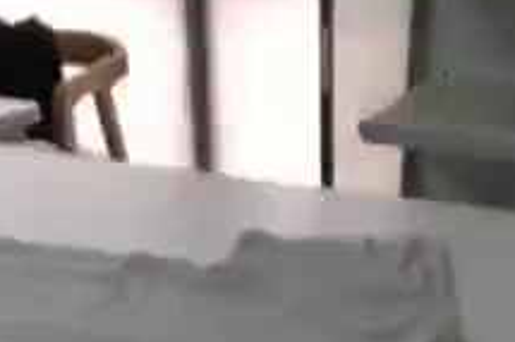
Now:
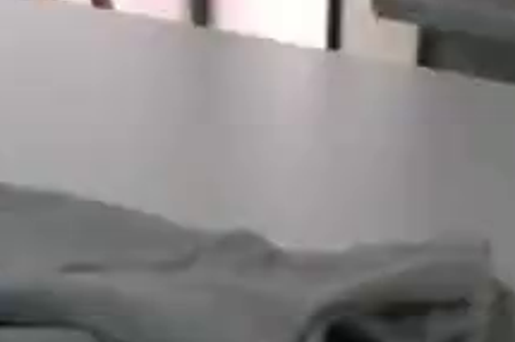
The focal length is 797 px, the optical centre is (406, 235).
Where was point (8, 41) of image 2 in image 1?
[63, 201]
